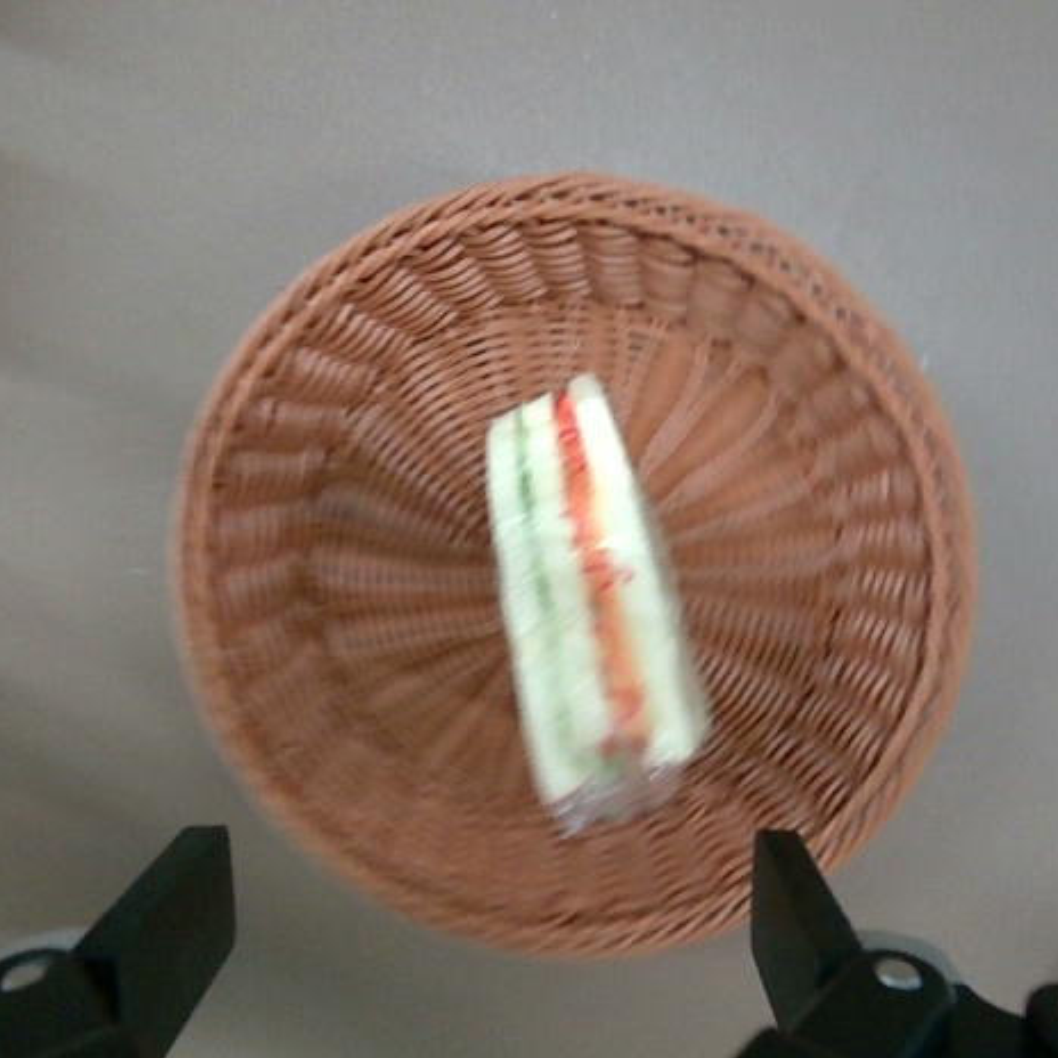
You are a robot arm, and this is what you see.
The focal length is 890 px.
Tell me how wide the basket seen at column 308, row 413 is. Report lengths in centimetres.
Approximately 28.7 cm.
